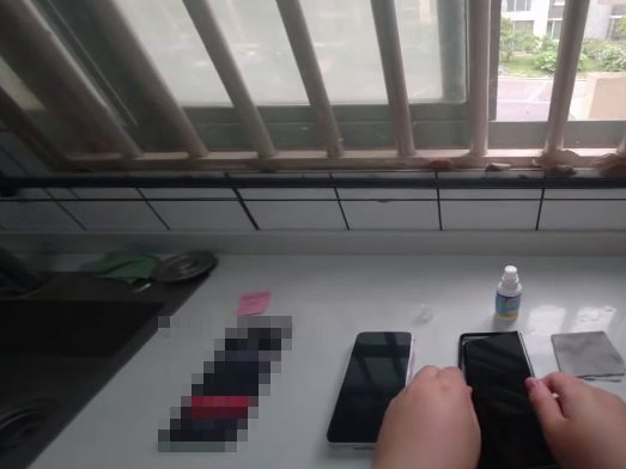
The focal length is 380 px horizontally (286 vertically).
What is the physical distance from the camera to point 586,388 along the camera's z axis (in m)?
0.305

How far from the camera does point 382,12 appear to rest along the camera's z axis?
0.376m

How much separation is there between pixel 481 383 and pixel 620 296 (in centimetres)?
24.1

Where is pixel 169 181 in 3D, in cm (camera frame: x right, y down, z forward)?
(-20.3, -11.0, 68.3)

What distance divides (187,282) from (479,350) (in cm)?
46.8

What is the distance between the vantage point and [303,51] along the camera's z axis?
45.0 cm

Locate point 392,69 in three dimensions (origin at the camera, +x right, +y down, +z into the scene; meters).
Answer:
(0.085, -0.255, 0.419)

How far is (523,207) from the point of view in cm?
50.5

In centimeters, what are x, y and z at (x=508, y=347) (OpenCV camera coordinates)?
(22.7, 18.4, 43.1)

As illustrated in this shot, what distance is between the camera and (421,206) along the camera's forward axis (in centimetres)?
56.9

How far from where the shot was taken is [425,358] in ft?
1.508

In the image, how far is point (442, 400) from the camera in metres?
0.323

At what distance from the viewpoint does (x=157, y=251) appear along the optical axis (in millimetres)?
778

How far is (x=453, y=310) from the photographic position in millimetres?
504
